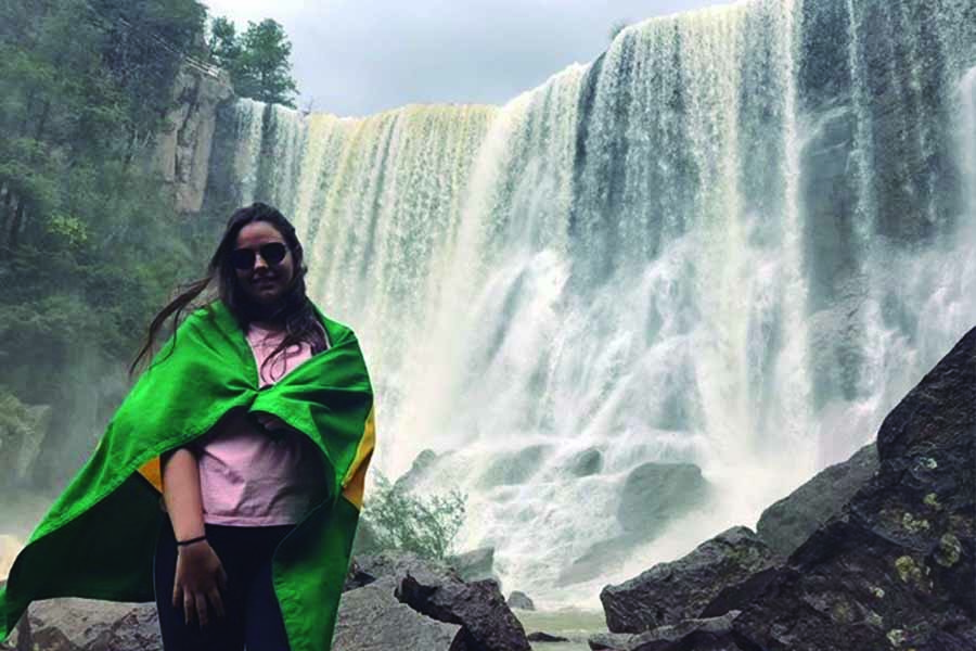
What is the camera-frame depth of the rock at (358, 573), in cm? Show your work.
Edge pixels: (353, 559), (353, 589)
True size parallel to the image plane ~ 21.9 cm
Size in pixels = 589 - 559 = 30 px
Focal length ~ 900 px
Distance from the camera = focal length * true size / size in pixels = 900 * 21.9 / 30 = 657.0 cm
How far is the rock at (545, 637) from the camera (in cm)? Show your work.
Edge pixels: (526, 637), (568, 638)
True size parallel to the image plane ~ 30.9 cm
Size in pixels = sqrt((568 - 526)**2 + (638 - 637)**2) = 42 px
Distance from the camera = focal length * true size / size in pixels = 900 * 30.9 / 42 = 662.1 cm
